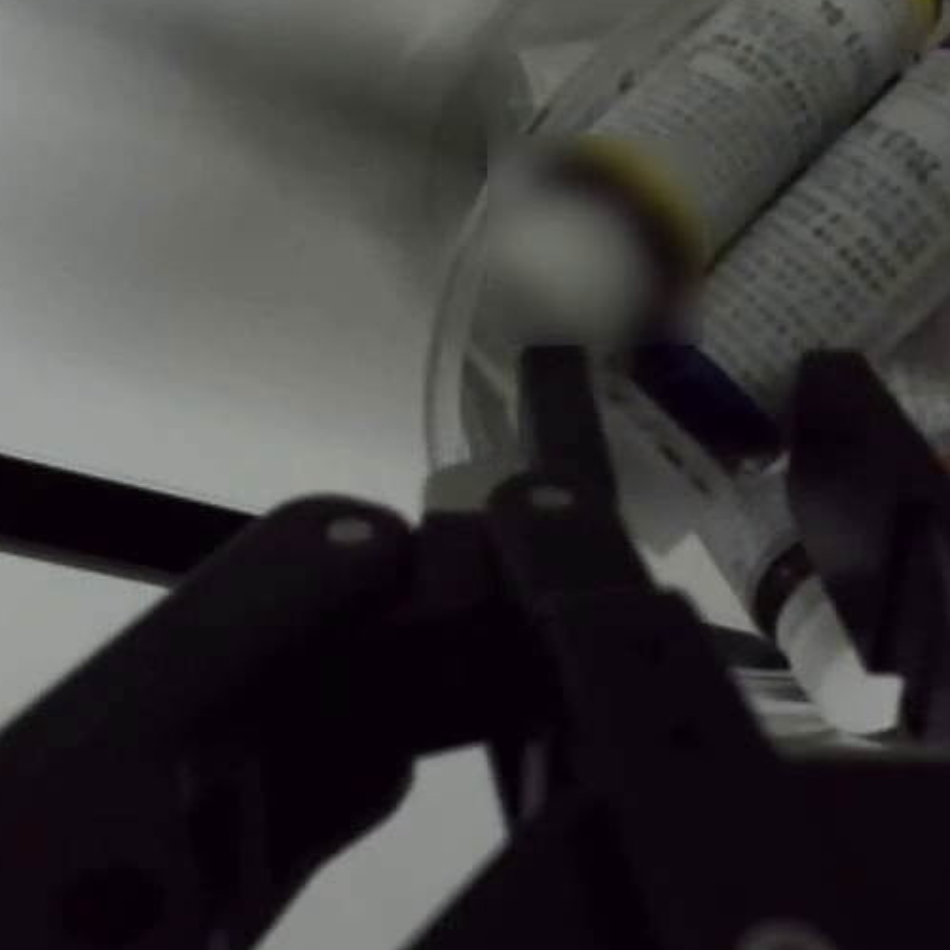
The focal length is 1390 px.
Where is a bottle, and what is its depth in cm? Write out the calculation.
Pixel: (647, 188)
Edges: (652, 69), (759, 210)
Apparent size = sqrt((759 - 652)**2 + (210 - 69)**2) = 177 px
Real size ~ 2.3 cm
Depth = focal length * real size / apparent size = 1390 * 2.3 / 177 = 18.1 cm
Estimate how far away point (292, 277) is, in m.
0.24
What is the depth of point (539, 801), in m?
0.10
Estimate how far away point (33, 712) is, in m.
0.10
